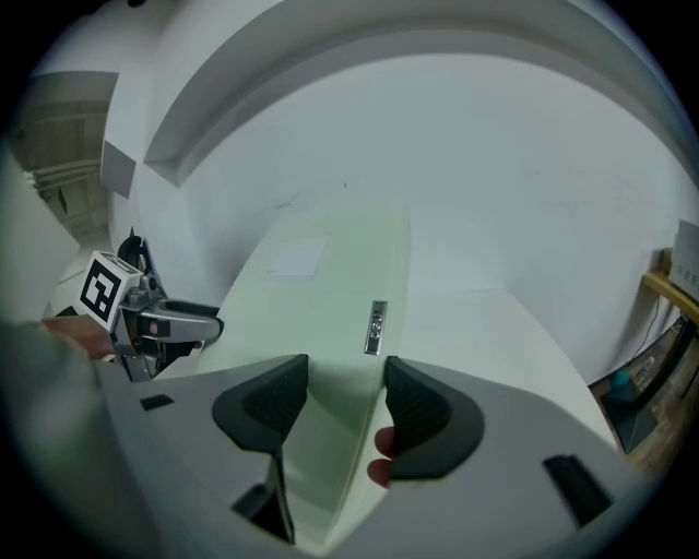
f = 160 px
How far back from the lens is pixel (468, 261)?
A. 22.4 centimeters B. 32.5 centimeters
B
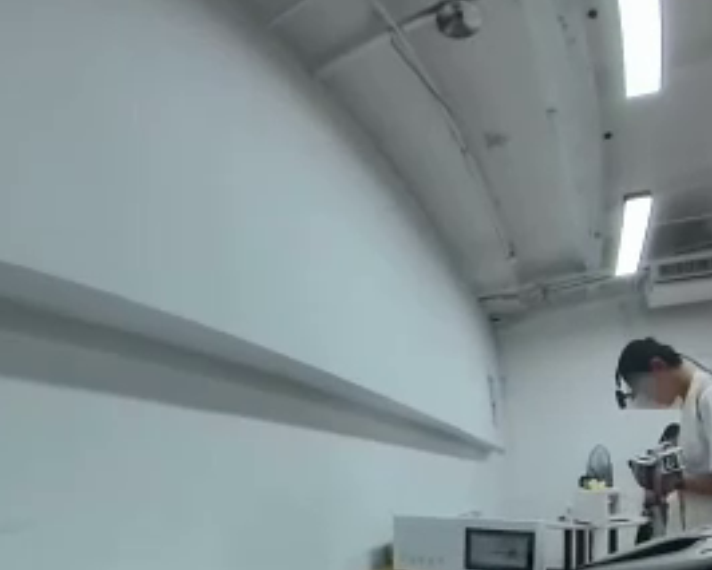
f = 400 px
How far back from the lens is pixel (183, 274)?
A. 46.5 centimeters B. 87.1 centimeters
B
